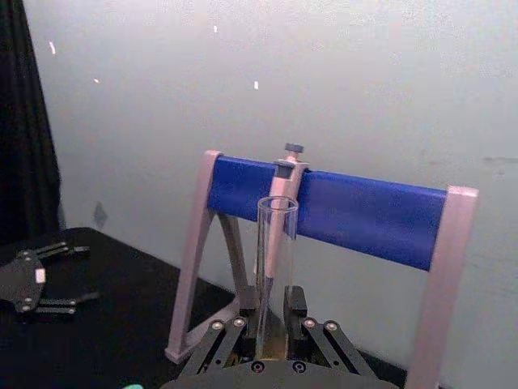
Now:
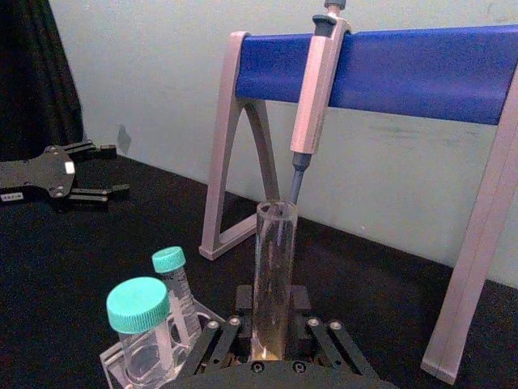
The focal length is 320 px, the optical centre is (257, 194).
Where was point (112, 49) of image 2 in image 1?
[96, 133]
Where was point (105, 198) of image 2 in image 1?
[73, 310]
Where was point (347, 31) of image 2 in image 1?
[306, 169]
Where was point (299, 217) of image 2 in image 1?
[268, 311]
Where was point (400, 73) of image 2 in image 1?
[349, 213]
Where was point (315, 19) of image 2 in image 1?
[277, 164]
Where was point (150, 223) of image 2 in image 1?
[118, 316]
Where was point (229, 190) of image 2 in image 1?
[201, 277]
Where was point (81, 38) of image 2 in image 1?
[67, 119]
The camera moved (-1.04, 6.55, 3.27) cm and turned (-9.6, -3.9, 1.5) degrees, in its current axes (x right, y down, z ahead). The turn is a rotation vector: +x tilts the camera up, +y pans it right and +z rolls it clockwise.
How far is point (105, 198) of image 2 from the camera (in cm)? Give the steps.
Same point in image 1: (73, 310)
Lens distortion: small
With the camera's turn undone = (73, 310) rotated by (9.6, 3.9, -1.5) degrees = (110, 253)
Shift in y = 253 − 198 = 55 px
Pixels from centre = 253 − 194 = 59 px
Depth = (focal length × move down − pixels from centre × move ahead) / shift = (320 × 6.55 − 59 × 3.27) / 55 = (2096 − 192.93) / 55 = 1903.07 / 55 = 34.6 cm
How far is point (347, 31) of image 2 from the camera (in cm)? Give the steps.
Same point in image 1: (306, 169)
Lens distortion: small
With the camera's turn undone = (306, 169) rotated by (9.6, 3.9, -1.5) degrees = (329, 111)
Shift in y = 111 − 31 = 80 px
Pixels from centre = 111 − 194 = -83 px
Depth = (focal length × move down − pixels from centre × move ahead) / shift = (320 × 6.55 − (-83) × 3.27) / 80 = (2096 − (-271.41)) / 80 = 2367.41 / 80 = 29.6 cm
